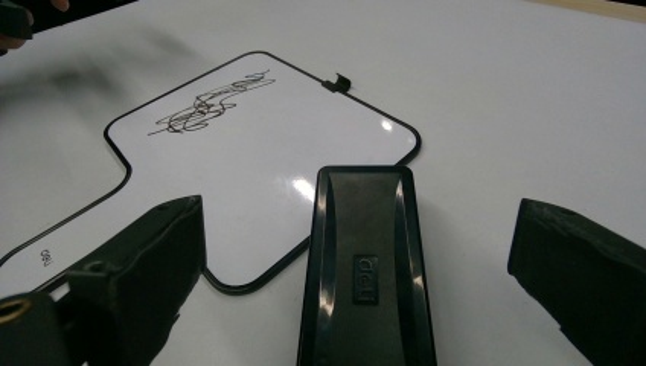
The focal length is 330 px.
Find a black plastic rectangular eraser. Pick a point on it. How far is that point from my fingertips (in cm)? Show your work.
Where the fingertips would meet: pixel (348, 202), depth: about 11.2 cm
Black plastic rectangular eraser: pixel (366, 327), depth: about 12.1 cm
Forward = object depth - fingertip depth = 12.1 - 11.2 = 0.9 cm
Right of the fingertips: about 0.7 cm
Down from the fingertips: about 4.6 cm
Total distance = sqrt(forward^2 + right^2 + down^2) = sqrt(0.9^2 + 0.7^2 + 4.6^2) = 4.7 cm
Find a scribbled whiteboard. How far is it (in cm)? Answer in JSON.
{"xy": [232, 141], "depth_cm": 24.0}
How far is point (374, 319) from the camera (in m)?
0.12
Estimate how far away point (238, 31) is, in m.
0.38
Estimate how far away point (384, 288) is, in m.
0.13
